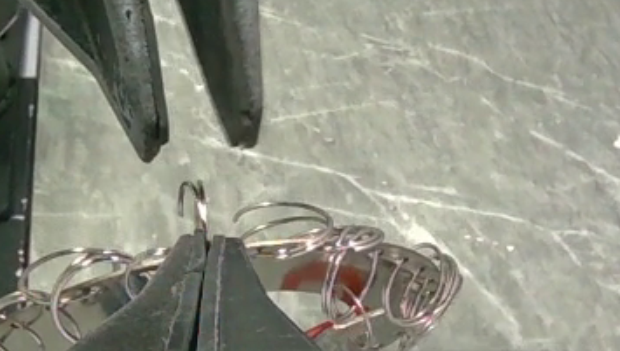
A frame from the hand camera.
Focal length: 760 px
- Compared to the surface at 179,320, how much farther from the lens is the surface at 496,102? (Unit: millimetres)
= 499
- I need the actual distance from the surface at 179,320 to the surface at 542,212, not the on-screen one. (Unit: millimetres)
= 489
- What's the z-distance of the surface at 9,234 from the camera? (Unit: millimetres)
= 481
- What is the depth value of the surface at 348,20? (Unit: millimetres)
= 618
- For the log: distance between the surface at 463,215 and the surface at 496,102? (Unit: millimetres)
= 107
- Where along the depth axis is the surface at 542,212, counting from the camera? (Unit: millimetres)
= 553
- Please give distance of the surface at 348,20 from the surface at 367,166. (Unit: millimetres)
= 138
- please estimate depth for the surface at 367,166
(Unit: millimetres)
= 550
